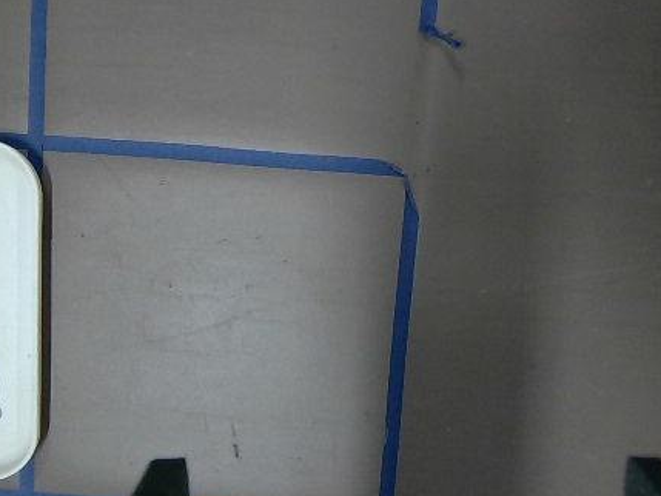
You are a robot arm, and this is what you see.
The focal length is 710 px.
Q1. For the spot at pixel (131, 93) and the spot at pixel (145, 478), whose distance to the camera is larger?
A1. The more distant is the spot at pixel (131, 93).

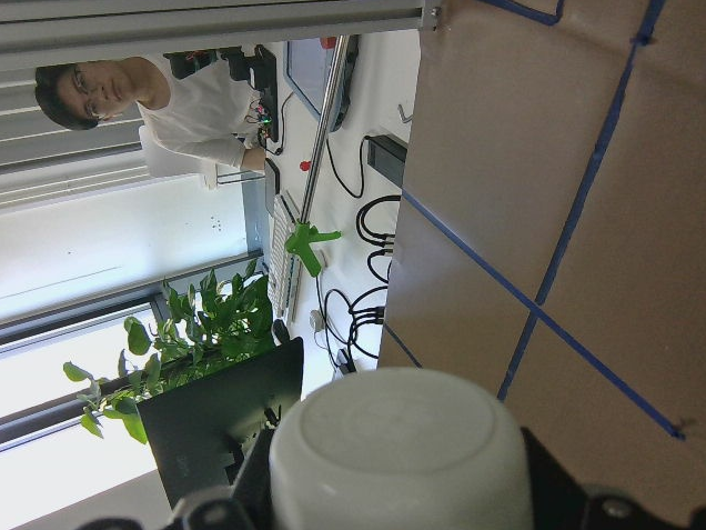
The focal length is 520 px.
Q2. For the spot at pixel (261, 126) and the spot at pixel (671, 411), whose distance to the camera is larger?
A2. The more distant is the spot at pixel (261, 126).

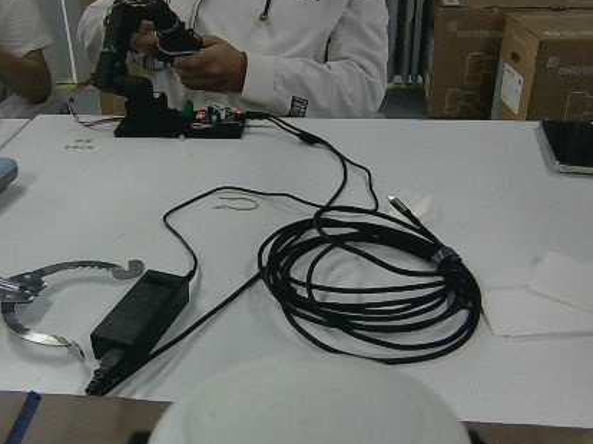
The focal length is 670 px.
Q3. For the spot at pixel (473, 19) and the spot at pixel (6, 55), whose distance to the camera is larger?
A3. The more distant is the spot at pixel (473, 19).

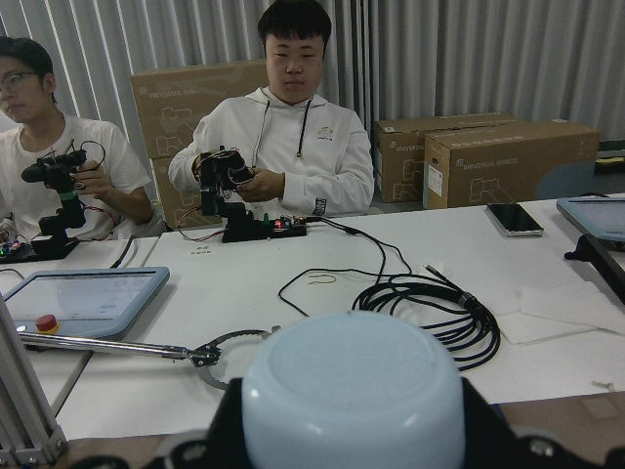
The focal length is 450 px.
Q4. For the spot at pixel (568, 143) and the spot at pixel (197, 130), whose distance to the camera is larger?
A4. The more distant is the spot at pixel (568, 143).

